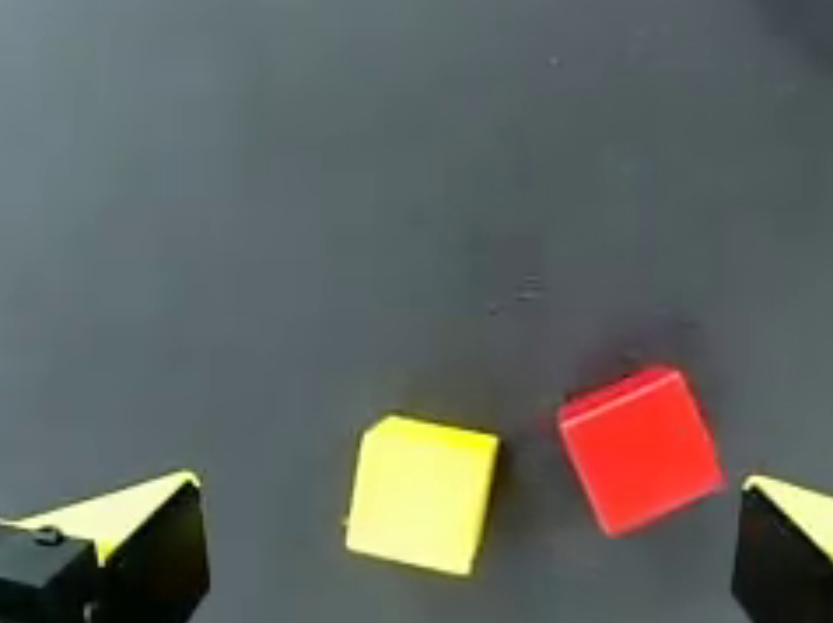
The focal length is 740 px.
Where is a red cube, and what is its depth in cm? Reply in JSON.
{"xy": [638, 446], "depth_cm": 16.0}
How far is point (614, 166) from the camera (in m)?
0.199
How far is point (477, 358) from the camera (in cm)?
19.6
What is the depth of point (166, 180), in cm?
21.5
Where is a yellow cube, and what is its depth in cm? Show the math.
Position in the image: (421, 474)
Edges: (353, 481), (484, 507)
Size in pixels = sqrt((484 - 353)**2 + (507 - 481)**2) = 134 px
Real size ~ 3.1 cm
Distance = focal length * real size / size in pixels = 740 * 3.1 / 134 = 17.1 cm
